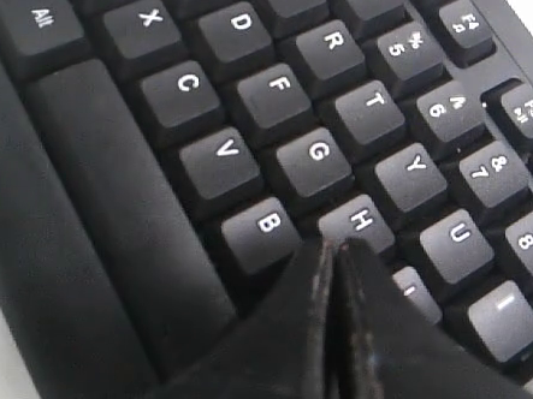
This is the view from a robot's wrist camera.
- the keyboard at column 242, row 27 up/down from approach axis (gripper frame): Up 5.0 centimetres.
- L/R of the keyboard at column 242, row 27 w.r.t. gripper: Left.
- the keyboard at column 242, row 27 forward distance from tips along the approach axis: 4.6 centimetres.
